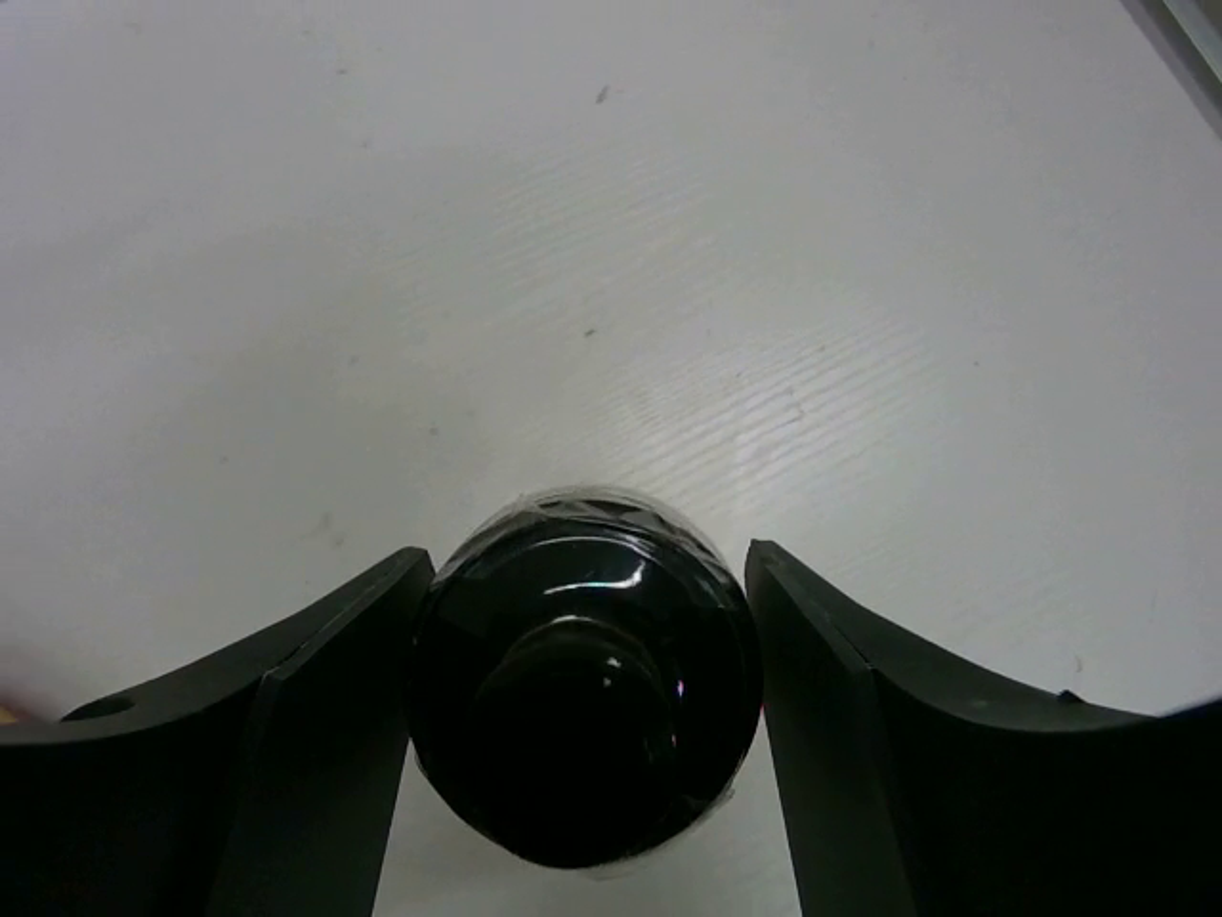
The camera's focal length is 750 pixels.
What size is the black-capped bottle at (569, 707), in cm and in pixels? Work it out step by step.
Real size ≈ 5.3 cm
Endpoints: (502, 842), (667, 513)
Size in pixels = √((667 − 502)² + (842 − 513)²) = 368 px
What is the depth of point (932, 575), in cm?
23.3
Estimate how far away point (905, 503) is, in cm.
23.7
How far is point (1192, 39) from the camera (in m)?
0.267
